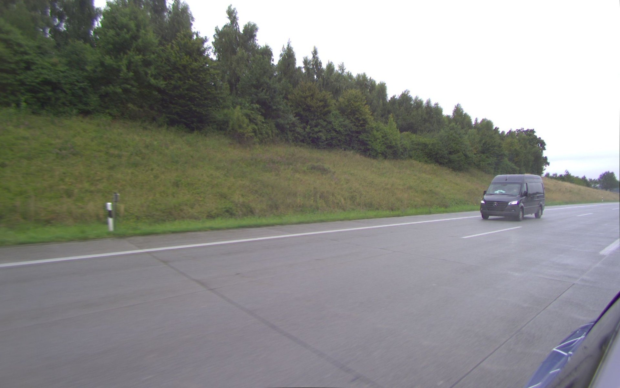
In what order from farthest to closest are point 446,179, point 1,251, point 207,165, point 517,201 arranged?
point 446,179 > point 207,165 > point 517,201 > point 1,251

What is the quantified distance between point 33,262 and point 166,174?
465 inches

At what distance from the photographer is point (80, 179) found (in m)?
14.8

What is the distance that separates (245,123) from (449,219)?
699 inches

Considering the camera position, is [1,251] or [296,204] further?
[296,204]

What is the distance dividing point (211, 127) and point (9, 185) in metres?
15.7

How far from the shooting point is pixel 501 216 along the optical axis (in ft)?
57.9

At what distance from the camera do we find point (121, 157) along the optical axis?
58.5 ft

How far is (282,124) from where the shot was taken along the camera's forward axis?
1269 inches

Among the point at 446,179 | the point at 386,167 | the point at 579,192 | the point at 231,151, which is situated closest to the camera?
the point at 231,151

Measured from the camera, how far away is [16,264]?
6167mm

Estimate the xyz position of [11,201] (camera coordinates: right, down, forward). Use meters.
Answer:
(-10.58, 0.41, 11.51)

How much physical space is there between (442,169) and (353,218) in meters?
34.9

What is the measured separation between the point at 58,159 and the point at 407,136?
4536cm

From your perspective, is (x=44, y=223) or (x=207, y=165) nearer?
(x=44, y=223)

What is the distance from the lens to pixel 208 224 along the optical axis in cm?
1316

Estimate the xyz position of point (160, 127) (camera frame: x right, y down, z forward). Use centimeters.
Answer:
(-1095, -452, 2415)

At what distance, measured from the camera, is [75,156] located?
1640 cm

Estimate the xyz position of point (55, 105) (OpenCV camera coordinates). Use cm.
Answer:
(-1558, -508, 1993)

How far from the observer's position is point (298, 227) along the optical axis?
12.9 meters

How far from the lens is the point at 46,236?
9.02 metres

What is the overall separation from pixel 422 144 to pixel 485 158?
20.5m
